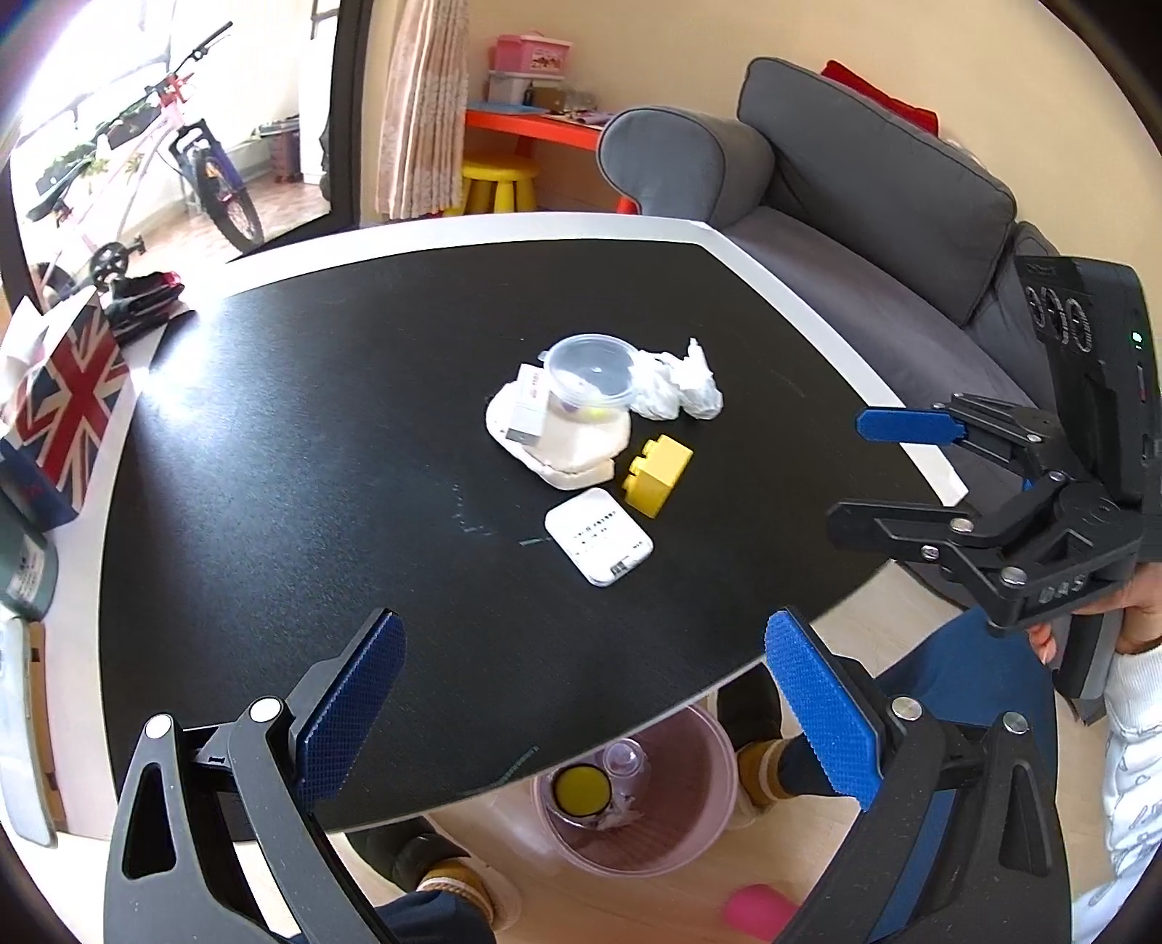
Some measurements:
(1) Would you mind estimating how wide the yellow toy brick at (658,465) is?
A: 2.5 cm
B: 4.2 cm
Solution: A
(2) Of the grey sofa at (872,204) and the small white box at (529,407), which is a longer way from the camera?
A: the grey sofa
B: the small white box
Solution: A
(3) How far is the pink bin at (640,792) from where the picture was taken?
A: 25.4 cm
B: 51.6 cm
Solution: B
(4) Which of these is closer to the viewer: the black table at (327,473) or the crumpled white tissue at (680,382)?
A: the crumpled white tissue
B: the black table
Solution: B
